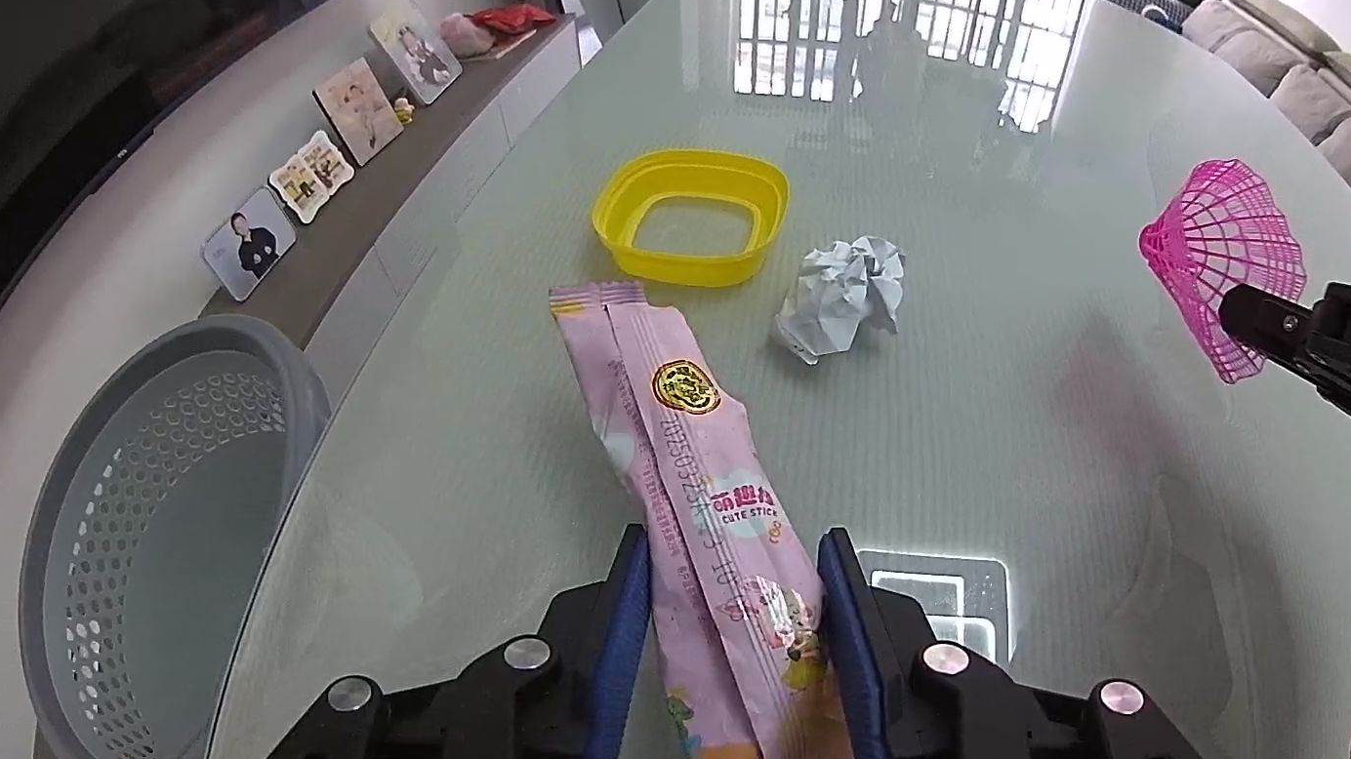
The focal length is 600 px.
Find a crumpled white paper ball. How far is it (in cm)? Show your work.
Location: (844, 304)
Edges: (773, 323), (904, 271)
Size in pixels = sqrt((904 - 773)**2 + (323 - 271)**2) = 141 px
Actual size ~ 4.7 cm
Distance = focal length * actual size / size in pixels = 600 * 4.7 / 141 = 20.0 cm
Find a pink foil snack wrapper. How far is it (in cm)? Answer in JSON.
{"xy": [707, 548], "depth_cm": 10.6}
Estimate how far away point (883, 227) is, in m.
0.249
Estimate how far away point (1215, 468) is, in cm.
17.5
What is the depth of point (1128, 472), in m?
0.175
